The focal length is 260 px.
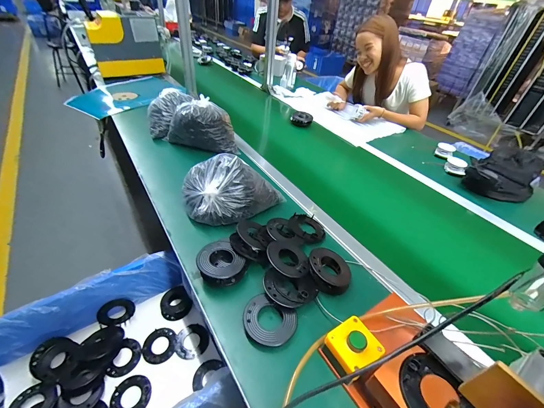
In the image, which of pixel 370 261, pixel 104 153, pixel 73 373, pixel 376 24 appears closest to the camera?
pixel 370 261

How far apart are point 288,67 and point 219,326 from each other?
1.37 meters

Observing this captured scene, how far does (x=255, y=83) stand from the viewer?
5.211ft

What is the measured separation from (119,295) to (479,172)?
1151mm

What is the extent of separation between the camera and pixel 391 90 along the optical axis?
1.23 m

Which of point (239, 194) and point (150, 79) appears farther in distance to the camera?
point (150, 79)

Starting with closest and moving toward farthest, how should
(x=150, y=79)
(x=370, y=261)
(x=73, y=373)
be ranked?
(x=370, y=261)
(x=73, y=373)
(x=150, y=79)

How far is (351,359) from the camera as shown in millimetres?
385

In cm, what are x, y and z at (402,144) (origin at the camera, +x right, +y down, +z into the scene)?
(55.5, -25.1, 109.2)

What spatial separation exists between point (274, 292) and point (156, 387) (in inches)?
19.05

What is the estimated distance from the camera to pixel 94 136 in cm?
160.5

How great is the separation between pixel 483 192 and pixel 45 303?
1.27 m

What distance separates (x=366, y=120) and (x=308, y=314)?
0.99 meters

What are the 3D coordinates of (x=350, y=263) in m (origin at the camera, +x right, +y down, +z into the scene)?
(0.180, 0.137, 0.590)

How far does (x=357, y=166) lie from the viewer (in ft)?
4.05

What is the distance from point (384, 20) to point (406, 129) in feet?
1.53

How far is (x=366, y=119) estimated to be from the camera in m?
1.19

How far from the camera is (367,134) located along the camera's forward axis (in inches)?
44.25

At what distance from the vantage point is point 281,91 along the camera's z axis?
1.43 m

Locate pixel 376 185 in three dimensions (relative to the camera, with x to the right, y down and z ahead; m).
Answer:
(0.485, -0.083, 1.190)

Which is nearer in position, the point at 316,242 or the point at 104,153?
the point at 316,242

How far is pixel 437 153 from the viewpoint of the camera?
3.385 ft

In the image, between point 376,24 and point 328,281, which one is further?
point 376,24
